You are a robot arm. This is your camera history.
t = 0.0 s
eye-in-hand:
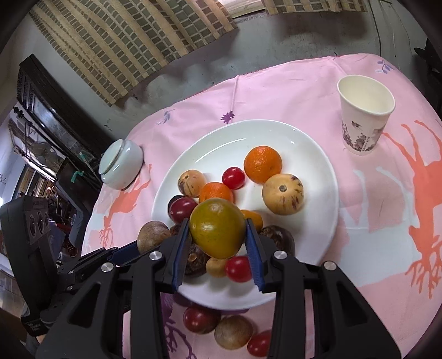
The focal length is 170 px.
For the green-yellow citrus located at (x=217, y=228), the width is 0.041 metres.
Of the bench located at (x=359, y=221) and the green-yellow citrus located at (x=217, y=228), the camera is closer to the green-yellow citrus.
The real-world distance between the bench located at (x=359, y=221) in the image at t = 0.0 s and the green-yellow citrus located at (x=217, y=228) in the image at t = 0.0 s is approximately 0.158 metres.
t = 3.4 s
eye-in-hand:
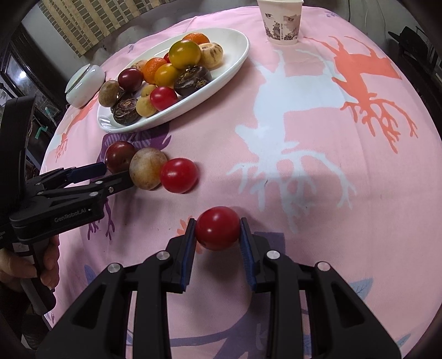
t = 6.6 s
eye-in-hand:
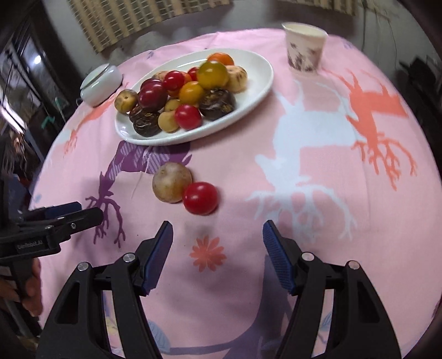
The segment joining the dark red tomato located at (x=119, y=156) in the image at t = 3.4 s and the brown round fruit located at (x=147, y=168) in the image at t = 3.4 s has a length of 0.043 metres.
